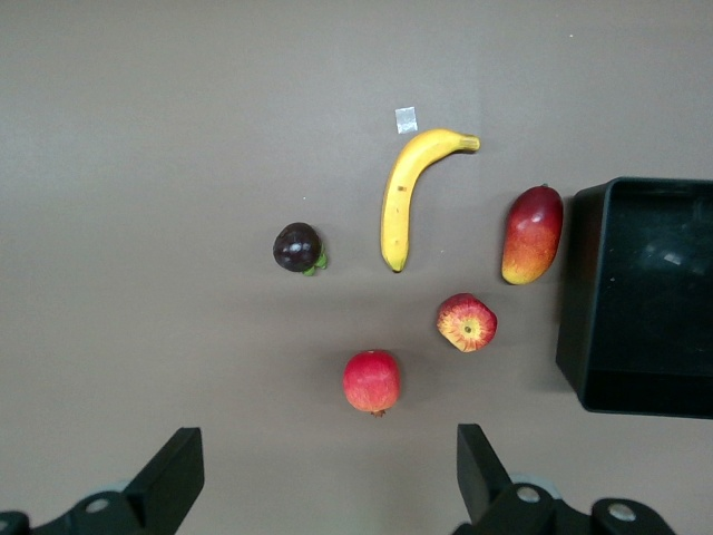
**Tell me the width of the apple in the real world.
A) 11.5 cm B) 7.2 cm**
B

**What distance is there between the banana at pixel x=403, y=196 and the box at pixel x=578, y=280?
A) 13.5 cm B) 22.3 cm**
B

